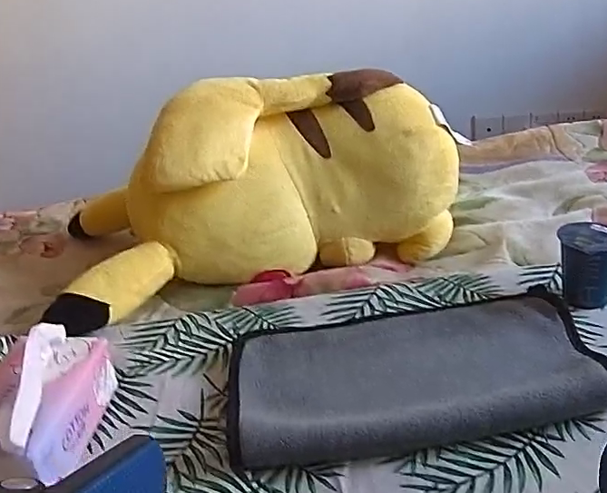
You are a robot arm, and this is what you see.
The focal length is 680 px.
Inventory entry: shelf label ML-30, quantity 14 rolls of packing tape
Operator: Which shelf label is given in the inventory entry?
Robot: ML-30
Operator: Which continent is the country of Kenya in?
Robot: Kenya is in Africa.
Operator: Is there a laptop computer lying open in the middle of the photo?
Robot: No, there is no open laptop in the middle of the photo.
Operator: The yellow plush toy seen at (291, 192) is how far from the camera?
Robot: It's about 74 cm away.
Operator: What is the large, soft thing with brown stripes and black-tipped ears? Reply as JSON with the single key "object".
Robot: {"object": "plush toy"}
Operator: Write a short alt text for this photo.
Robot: A big stuffed toy lies face down on a flowery cover, behind a folded grey cloth and a pink box.
